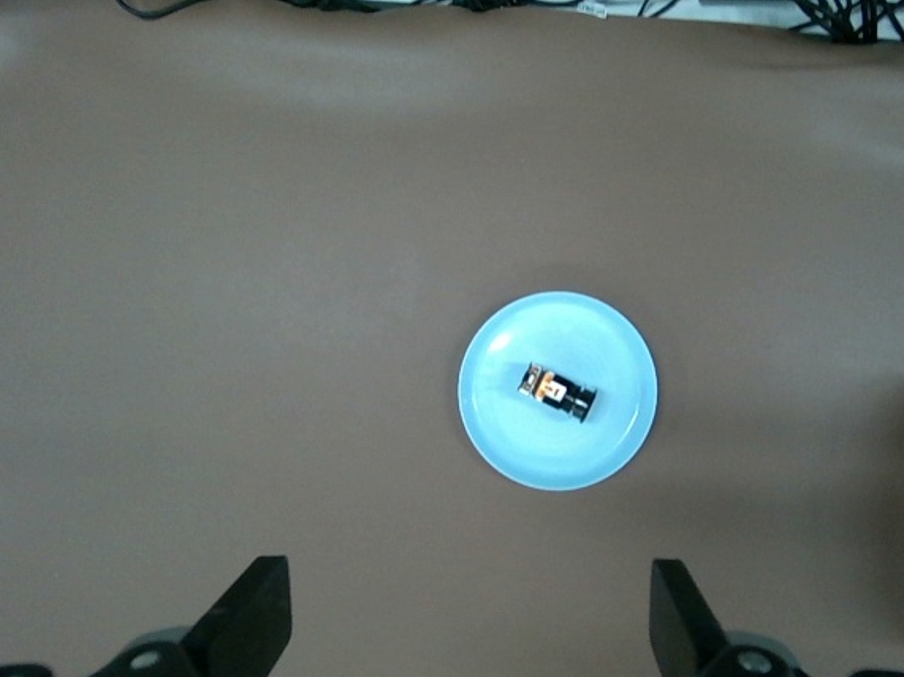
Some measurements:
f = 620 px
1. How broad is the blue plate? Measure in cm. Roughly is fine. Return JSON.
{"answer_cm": 19}
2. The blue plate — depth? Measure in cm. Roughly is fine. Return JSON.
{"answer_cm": 59}
